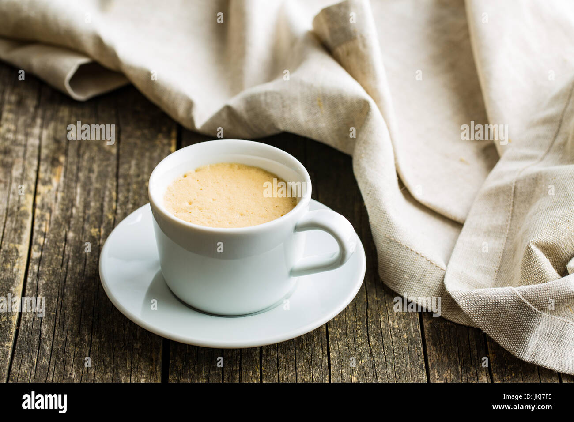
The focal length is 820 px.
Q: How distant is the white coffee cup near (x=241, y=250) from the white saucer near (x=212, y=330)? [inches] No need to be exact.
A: 2 inches
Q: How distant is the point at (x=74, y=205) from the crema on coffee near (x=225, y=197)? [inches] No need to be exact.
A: 6 inches
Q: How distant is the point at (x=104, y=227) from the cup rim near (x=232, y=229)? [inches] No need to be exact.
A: 6 inches
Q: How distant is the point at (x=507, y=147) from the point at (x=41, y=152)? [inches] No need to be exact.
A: 13 inches
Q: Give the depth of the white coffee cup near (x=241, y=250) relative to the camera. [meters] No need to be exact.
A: 0.40 meters or so.
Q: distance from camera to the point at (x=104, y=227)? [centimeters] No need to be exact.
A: Depth: 52 centimeters.
